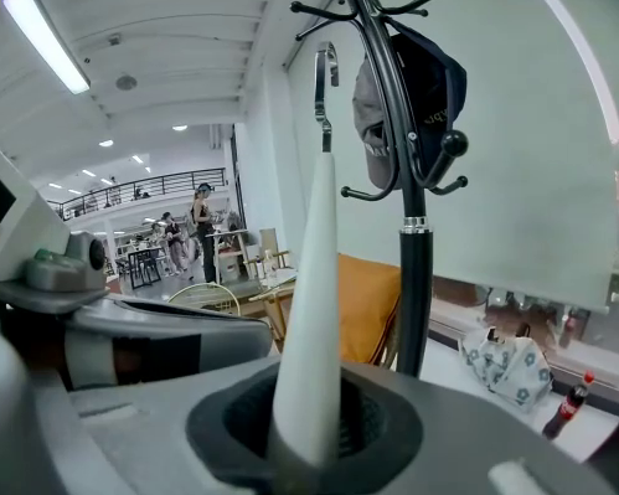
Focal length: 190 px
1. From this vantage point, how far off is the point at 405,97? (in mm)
211
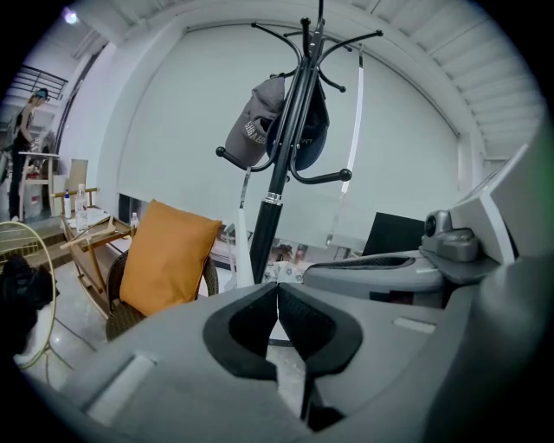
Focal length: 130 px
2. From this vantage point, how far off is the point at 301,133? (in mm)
249
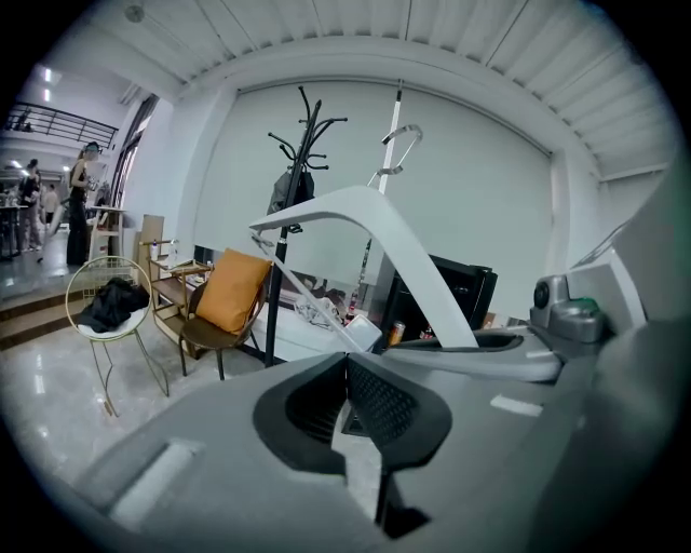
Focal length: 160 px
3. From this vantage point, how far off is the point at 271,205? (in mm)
759
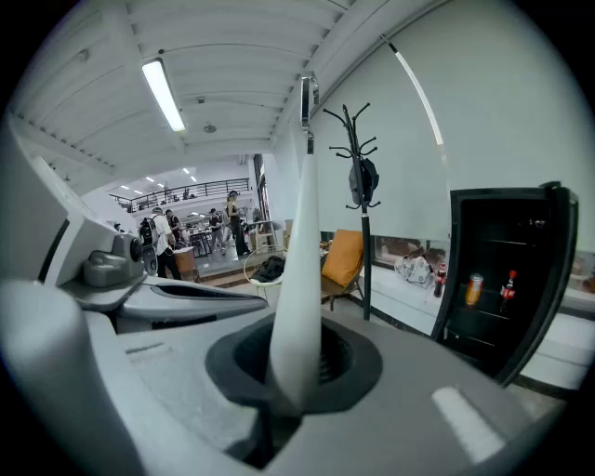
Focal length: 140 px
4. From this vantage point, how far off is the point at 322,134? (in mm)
1719
